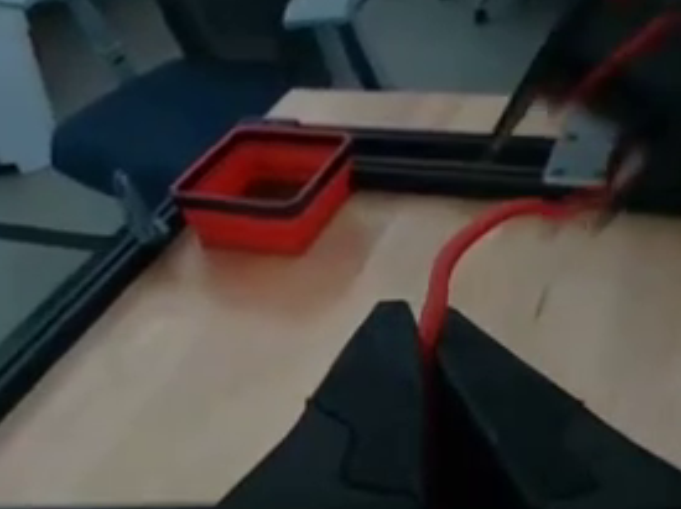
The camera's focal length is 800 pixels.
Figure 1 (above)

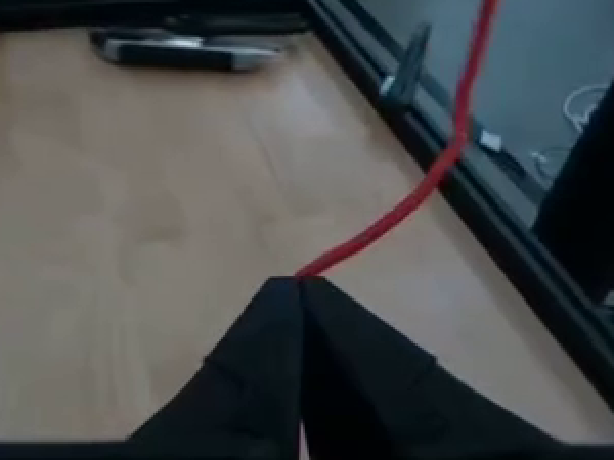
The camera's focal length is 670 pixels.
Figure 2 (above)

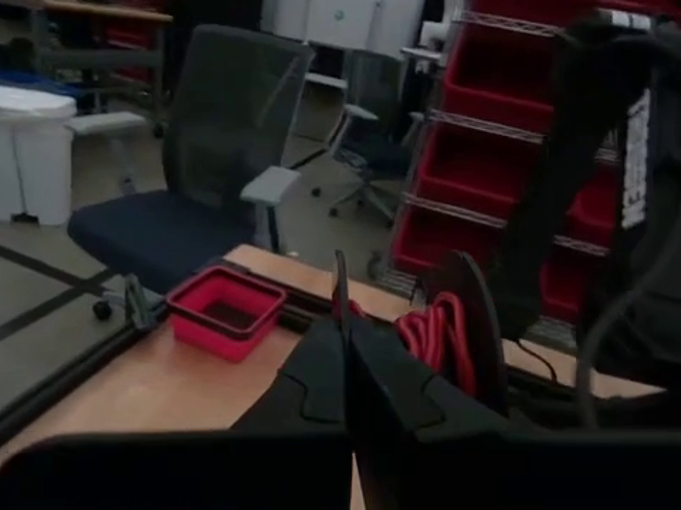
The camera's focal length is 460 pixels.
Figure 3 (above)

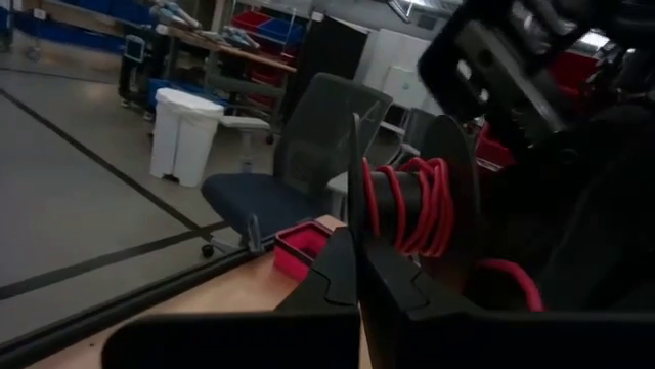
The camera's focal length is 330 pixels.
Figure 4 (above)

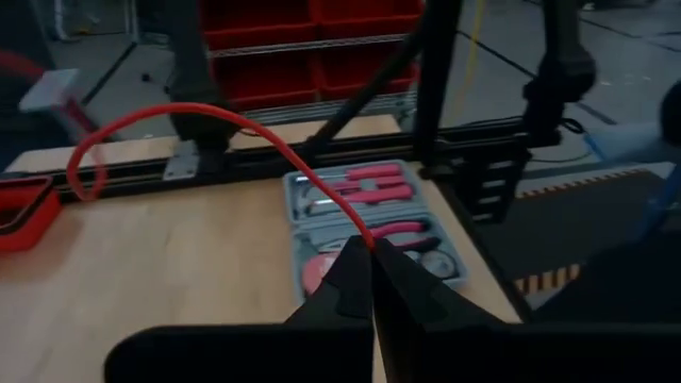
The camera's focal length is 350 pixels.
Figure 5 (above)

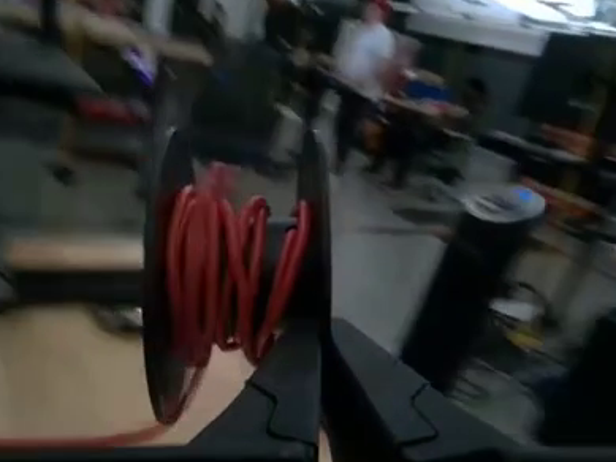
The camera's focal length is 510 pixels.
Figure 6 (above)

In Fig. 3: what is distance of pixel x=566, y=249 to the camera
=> Approx. 194.6 centimetres.
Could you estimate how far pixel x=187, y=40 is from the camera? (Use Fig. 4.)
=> Approx. 311.8 centimetres.
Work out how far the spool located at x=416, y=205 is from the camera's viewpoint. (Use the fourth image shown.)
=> Approx. 12.4 centimetres.
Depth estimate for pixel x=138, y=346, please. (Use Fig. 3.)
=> Approx. 51.6 centimetres.
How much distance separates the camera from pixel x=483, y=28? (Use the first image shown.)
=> Approx. 293.0 centimetres.
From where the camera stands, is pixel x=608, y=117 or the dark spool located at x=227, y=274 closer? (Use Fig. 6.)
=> The dark spool located at x=227, y=274.
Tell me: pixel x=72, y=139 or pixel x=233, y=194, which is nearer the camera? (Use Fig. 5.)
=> Pixel x=233, y=194.
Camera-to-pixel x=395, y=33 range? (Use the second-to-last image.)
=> Approx. 180.2 centimetres.
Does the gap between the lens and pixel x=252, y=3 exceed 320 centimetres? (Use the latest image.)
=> Yep.
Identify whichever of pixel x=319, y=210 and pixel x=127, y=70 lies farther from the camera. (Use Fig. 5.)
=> Pixel x=127, y=70.
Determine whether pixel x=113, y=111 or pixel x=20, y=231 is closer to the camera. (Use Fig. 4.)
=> Pixel x=20, y=231.
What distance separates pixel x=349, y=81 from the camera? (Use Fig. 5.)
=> Approx. 194.6 centimetres.
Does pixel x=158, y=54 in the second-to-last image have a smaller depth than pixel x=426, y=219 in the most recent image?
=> Yep.
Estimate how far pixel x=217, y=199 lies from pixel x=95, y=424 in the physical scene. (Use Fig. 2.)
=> Approx. 16.0 centimetres.
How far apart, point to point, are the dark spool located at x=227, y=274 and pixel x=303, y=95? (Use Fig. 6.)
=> Approx. 441.3 centimetres.
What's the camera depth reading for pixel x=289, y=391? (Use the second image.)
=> Approx. 6.7 centimetres.
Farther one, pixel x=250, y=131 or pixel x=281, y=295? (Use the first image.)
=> Pixel x=250, y=131.
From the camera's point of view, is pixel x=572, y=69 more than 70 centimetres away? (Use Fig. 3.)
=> Nope.
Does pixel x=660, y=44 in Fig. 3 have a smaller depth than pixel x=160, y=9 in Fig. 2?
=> Yep.
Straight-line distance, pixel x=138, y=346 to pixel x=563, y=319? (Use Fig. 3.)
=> Approx. 176.5 centimetres.
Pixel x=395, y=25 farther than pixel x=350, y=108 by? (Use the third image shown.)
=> Approx. 109.3 centimetres.
